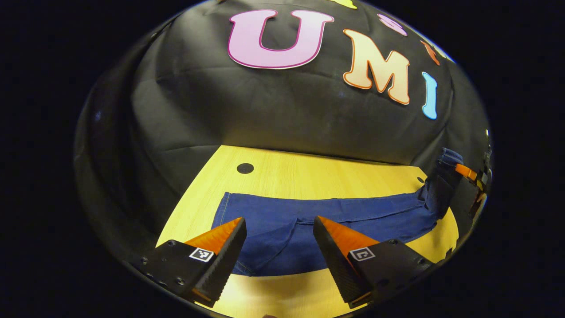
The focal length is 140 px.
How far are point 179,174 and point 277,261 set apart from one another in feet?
1.992

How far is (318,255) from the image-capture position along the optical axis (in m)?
0.209

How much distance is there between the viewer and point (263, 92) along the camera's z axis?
0.381 m

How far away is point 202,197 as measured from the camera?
1.014ft

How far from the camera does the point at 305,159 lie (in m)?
0.526

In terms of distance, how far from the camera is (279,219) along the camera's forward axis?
0.286m

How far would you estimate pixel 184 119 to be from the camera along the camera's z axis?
0.411m

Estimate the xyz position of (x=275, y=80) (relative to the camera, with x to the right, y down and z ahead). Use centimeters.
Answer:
(-2.1, -25.9, 35.4)

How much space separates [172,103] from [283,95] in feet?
1.297

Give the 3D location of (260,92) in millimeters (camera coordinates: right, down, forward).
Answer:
(-65, -228, 379)

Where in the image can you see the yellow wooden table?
(308,176)

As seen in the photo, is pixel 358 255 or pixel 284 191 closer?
pixel 358 255

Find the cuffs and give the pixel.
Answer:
(448, 159)

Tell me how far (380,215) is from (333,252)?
1.099 ft

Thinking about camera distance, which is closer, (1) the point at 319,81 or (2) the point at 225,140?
(1) the point at 319,81

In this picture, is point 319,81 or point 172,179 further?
point 172,179

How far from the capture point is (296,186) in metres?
0.398

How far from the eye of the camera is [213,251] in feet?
0.229

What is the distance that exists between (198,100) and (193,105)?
27 mm
